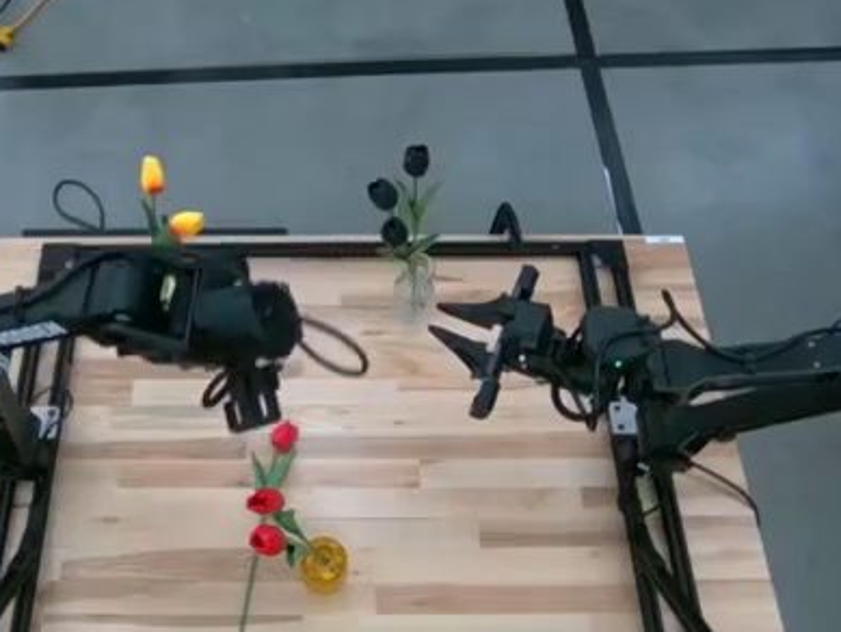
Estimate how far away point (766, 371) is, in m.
0.713
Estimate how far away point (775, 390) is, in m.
0.816
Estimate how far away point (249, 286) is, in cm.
54.2
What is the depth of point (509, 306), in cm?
78.3
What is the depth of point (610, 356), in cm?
67.9
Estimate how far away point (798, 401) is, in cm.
79.2
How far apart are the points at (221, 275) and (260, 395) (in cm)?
12.7
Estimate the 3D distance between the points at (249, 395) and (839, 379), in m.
0.598
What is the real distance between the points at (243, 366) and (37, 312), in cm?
20.4
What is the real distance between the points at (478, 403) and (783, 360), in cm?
31.5
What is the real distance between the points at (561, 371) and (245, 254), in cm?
36.4
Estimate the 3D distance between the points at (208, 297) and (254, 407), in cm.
15.0
